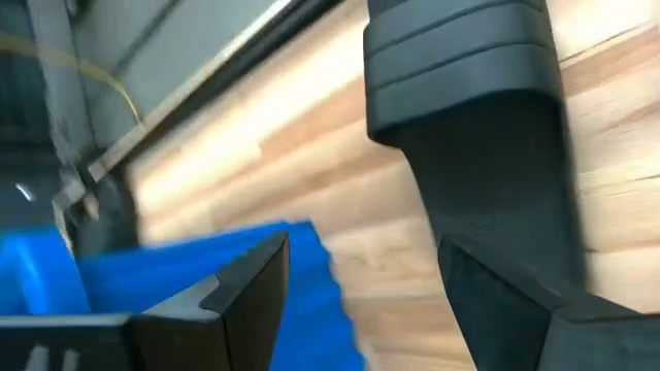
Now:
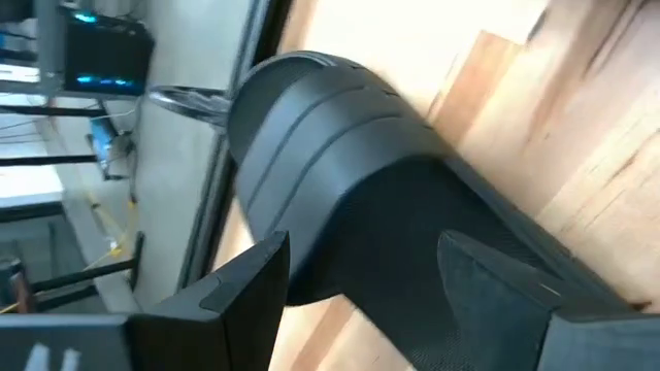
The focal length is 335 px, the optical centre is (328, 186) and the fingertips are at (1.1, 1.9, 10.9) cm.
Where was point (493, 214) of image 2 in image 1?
[562, 160]
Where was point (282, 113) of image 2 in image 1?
out of view
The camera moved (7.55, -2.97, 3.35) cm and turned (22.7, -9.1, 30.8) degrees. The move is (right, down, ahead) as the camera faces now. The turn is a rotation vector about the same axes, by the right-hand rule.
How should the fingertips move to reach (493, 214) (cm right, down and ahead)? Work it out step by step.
Same point in image 1: (562, 160)
Lens distortion: small
Corrected for the turn = (562, 160) rotated by (-22.7, 9.1, -30.8) degrees = (624, 148)
Disparity in x = 624 − 493 = 131 px
Pixels from centre = 624 − 328 = 296 px
Depth = (focal length × move right − pixels from centre × move ahead) ÷ disparity = (335 × 7.55 − 296 × 3.35) ÷ 131 = (2529.25 − 991.6) ÷ 131 = 1537.65 ÷ 131 = 11.7 cm
Right of the camera = (x − centre x) × depth ÷ focal length = (493 − 328) × 11.7 ÷ 335 = 5.8 cm
Down from the camera = (y − centre y) × depth ÷ focal length = (214 − 186) × 11.7 ÷ 335 = 1.0 cm
From the fingertips = (right, down, depth) − fingertips = (5.8, 1.0, 11.7) − (1.1, 1.9, 10.9) = (4.7, -0.9, 0.8) cm
Between the fingers? maybe
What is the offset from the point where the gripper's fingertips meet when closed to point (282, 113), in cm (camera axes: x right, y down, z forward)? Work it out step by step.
Same point in image 1: out of view, so can't triangulate
Depth by eye ≈ 14.2 cm
Right of the camera = (x − centre x) × depth ÷ focal length = (282 − 328) × 14.2 ÷ 335 = -1.9 cm
Down from the camera = (y − centre y) × depth ÷ focal length = (113 − 186) × 14.2 ÷ 335 = -3.1 cm
From the fingertips = (right, down, depth) − fingertips = (-1.9, -3.1, 14.2) − (1.1, 1.9, 10.9) = (-3.0, -5.0, 3.3) cm
Between the fingers? no
